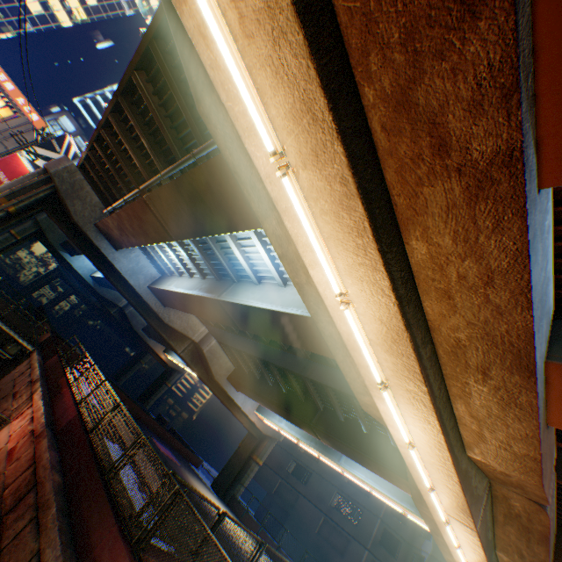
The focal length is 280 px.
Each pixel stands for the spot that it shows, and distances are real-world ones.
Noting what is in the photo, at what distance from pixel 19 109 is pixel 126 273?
64.0 feet

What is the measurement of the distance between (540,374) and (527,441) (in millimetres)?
1687

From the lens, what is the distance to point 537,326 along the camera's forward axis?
4164 millimetres

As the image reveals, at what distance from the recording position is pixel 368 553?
93.0 ft

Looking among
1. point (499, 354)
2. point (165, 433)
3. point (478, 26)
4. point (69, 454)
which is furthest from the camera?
point (165, 433)

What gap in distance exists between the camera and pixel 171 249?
1708 cm

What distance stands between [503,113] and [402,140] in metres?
0.95

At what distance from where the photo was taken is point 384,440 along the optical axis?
15.8m

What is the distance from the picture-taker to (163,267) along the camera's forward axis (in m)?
20.2

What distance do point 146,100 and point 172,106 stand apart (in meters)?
0.95

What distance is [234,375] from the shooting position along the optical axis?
85.5 ft

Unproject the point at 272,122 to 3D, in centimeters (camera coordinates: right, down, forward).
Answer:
(-10, -198, 351)

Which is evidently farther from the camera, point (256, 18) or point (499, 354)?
point (499, 354)

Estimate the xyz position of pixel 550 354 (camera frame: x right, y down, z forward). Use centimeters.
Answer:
(484, 132, 505)

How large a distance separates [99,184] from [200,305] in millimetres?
10088

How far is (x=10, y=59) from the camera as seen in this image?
43969 mm

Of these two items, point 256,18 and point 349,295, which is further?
point 349,295

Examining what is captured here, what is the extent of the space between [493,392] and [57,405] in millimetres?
14996

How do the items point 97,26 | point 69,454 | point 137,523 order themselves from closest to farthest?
point 137,523 < point 69,454 < point 97,26

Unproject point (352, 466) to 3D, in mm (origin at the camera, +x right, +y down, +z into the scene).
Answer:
(5225, 13560, 20516)

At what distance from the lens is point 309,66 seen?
2.82 meters

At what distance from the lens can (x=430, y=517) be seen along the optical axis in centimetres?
1251
